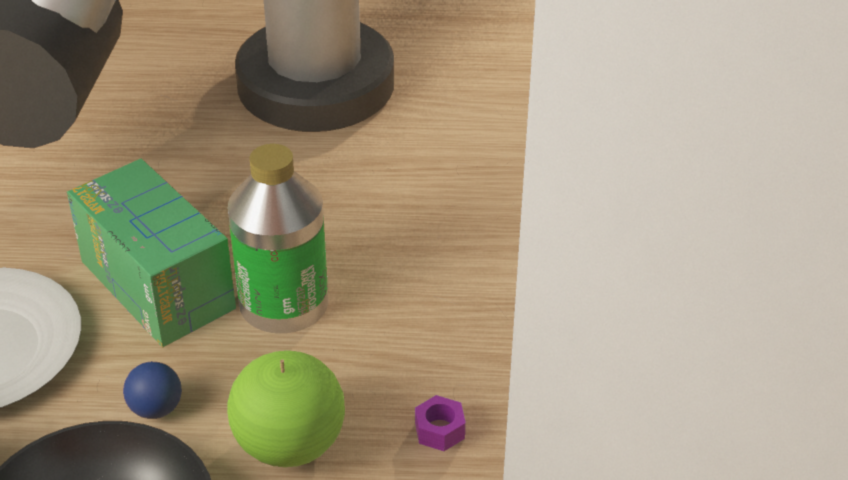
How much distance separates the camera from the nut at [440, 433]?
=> Around 36.6 inches
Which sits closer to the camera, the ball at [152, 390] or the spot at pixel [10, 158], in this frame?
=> The ball at [152, 390]
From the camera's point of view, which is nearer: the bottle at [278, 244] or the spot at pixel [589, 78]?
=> The spot at pixel [589, 78]
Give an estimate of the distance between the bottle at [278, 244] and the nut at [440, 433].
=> Around 6.8 inches
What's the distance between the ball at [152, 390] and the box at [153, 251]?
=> Around 4.2 inches
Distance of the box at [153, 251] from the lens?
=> Around 38.6 inches
